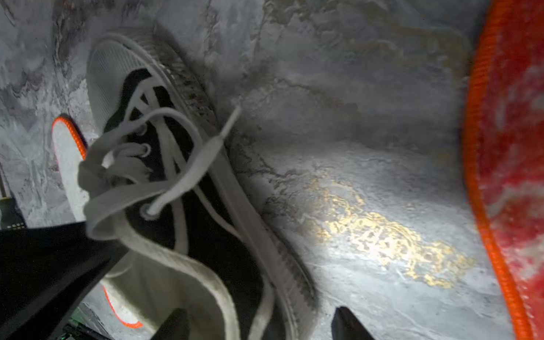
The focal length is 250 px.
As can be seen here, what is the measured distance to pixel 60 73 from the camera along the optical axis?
0.822 feet

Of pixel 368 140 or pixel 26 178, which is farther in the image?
pixel 26 178

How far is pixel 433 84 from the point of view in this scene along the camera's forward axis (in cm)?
12.6

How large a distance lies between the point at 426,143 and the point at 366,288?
0.089 meters

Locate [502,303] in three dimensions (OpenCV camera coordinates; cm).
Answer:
(11.9, 6.5, 13.0)

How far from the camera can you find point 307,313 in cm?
15.6

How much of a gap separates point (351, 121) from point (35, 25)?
33.2 cm

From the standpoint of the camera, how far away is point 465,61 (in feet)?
0.394

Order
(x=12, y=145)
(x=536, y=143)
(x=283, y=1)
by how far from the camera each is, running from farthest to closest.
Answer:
(x=12, y=145) > (x=283, y=1) > (x=536, y=143)

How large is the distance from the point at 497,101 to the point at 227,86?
0.475 ft

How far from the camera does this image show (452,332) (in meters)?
0.141

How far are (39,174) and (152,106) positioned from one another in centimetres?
27.2

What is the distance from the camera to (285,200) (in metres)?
0.169

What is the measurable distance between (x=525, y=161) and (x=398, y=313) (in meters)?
0.100

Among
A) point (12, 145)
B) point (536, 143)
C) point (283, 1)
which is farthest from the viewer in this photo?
point (12, 145)

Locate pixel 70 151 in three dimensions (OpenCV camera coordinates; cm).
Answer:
(-21.7, -1.8, 25.8)

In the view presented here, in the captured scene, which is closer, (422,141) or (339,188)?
(422,141)

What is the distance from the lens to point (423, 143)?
0.131 m

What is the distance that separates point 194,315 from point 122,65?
0.176 metres

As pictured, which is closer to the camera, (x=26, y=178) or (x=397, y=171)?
(x=397, y=171)

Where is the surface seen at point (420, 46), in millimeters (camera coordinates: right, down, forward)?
(72, -56, 125)

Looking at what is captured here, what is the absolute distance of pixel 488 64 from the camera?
4.41 inches

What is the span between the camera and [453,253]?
5.29 inches
